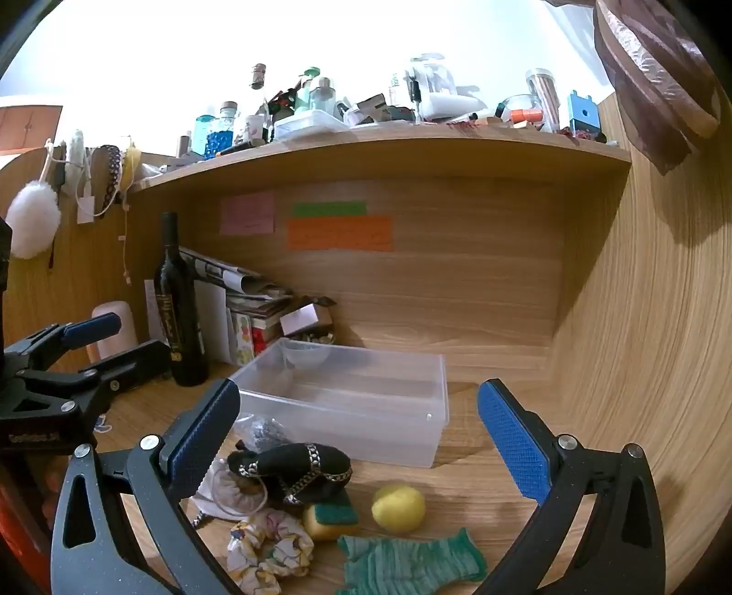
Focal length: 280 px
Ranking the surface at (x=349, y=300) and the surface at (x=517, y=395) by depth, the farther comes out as the surface at (x=349, y=300).
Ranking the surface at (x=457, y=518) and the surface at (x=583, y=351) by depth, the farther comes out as the surface at (x=583, y=351).
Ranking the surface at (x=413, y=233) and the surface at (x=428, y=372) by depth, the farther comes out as the surface at (x=413, y=233).
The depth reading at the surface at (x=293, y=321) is 0.49 m.
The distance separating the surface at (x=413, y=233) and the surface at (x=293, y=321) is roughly 0.26 m.
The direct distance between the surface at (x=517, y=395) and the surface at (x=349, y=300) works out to 0.35 m.
